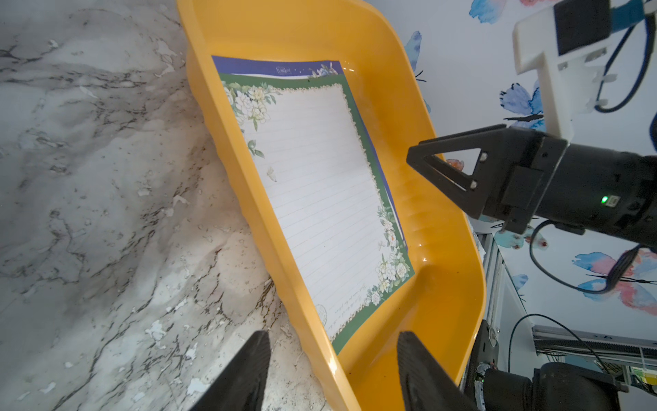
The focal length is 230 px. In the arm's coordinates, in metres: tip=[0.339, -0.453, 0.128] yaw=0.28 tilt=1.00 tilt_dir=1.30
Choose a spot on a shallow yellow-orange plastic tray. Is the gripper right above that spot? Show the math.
Shallow yellow-orange plastic tray: pixel (288, 30)
Going straight down, the gripper lands at: (243, 320)
Error right in the picture ≈ -0.004 m
Error up in the picture ≈ 0.226 m
Picture right, in the arm's axes = (cos(yaw), sin(yaw)) = (cos(0.28), sin(0.28)) = (0.961, 0.276)
Picture up, in the arm's axes = (-sin(yaw), cos(yaw)) = (-0.276, 0.961)
Move = error right · picture right + error up · picture up = -0.004 · (0.961, 0.276) + 0.226 · (-0.276, 0.961) = (-0.066, 0.216) m
New position = tip + move = (0.339, -0.453) + (-0.066, 0.216) = (0.273, -0.237) m
Length of the move = √((-0.066)² + 0.216²) = 0.226 m
Lined up (within 0.02 m)? 0.226 ≥ 0.02, so no
